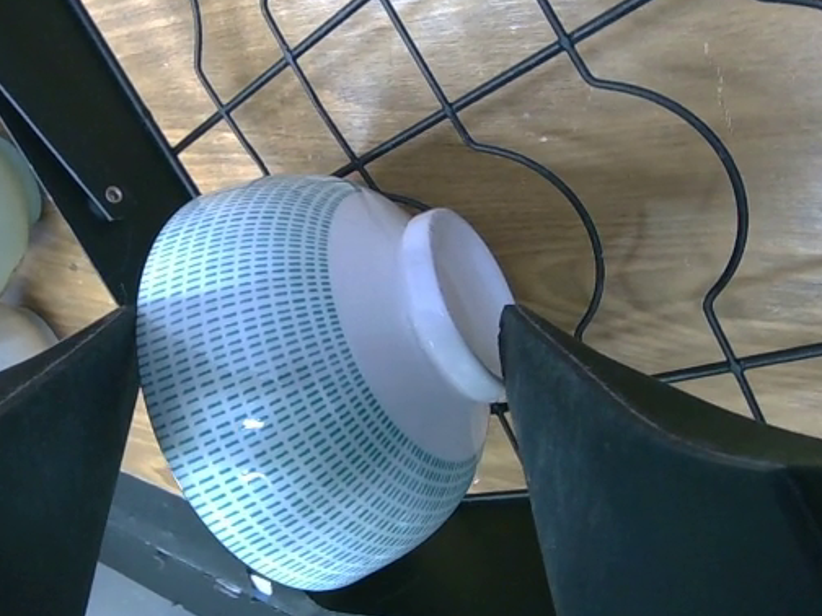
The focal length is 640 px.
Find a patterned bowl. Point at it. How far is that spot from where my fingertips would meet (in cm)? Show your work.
Where the fingertips would meet: at (320, 321), depth ~ 14.9 cm
Patterned bowl: at (318, 330), depth ~ 13.1 cm
Ahead = object depth - fingertip depth = 13.1 - 14.9 = -1.8 cm
Right of the fingertips ~ 0.0 cm
Down from the fingertips ~ -0.1 cm
Total distance = sqrt(ahead**2 + right**2 + down**2) = sqrt((-1.8)**2 + 0.0**2 + (-0.1)**2) = 1.8 cm
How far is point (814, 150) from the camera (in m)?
0.150
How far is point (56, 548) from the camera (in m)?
0.103
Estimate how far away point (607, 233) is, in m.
0.186
